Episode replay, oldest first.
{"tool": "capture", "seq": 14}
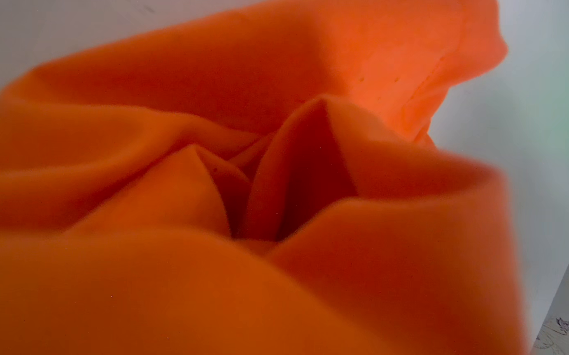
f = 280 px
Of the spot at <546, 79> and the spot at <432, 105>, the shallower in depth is the spot at <432, 105>.
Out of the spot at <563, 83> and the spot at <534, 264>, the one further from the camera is the spot at <534, 264>.
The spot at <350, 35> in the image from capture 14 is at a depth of 9 cm.
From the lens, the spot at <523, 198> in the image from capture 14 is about 29 cm away.
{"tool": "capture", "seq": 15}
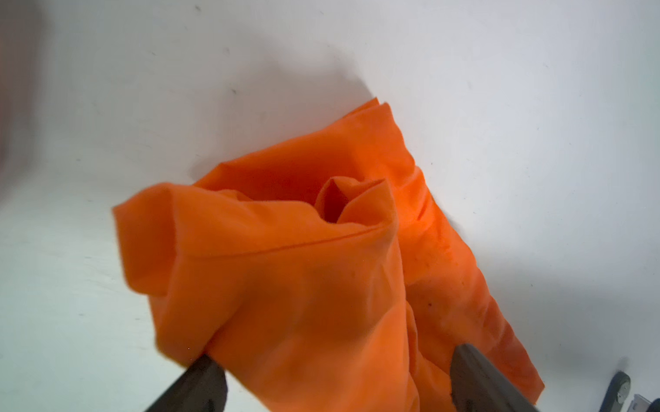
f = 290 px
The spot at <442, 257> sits 20 cm from the camera.
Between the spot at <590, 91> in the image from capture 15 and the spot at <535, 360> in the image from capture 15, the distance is 25 cm.
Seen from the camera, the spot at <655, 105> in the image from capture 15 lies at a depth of 28 cm.
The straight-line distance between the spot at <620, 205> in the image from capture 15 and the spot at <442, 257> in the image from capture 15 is 25 cm.
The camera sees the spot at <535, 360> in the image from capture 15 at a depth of 30 cm.
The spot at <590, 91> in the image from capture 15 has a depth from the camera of 24 cm.
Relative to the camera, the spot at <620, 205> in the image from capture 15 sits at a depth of 30 cm.
